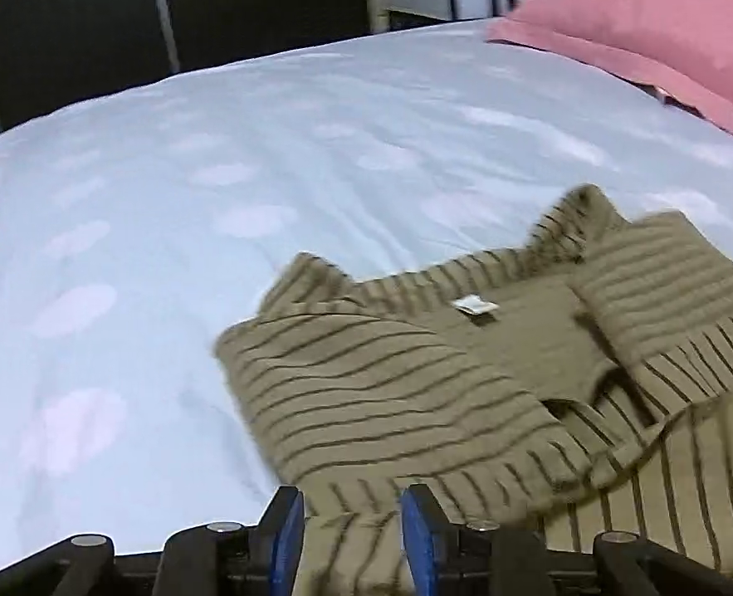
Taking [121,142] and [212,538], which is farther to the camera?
[121,142]

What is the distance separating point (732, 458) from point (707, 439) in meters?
0.01

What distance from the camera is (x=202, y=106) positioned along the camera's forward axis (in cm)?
87.2

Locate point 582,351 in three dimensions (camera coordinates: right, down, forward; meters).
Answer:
(0.114, 0.027, 0.314)

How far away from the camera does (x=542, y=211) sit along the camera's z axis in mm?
478

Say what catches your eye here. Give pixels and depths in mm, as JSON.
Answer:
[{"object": "pink pillow", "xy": [728, 41], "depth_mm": 674}]

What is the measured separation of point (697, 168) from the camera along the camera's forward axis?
0.54 m

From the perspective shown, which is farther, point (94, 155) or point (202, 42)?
point (202, 42)

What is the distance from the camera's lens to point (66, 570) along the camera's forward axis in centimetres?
8.1

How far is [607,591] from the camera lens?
8.2 centimetres

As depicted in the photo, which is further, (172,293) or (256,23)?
(256,23)

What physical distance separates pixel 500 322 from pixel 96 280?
1.011ft

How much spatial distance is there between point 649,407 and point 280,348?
7.07 inches

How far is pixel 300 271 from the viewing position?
1.135 feet

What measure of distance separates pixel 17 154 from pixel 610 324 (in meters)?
0.89

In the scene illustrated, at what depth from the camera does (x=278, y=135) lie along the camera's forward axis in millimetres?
700

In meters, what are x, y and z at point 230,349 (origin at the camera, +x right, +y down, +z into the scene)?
(-0.069, 0.025, 0.308)

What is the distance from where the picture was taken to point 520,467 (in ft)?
0.77
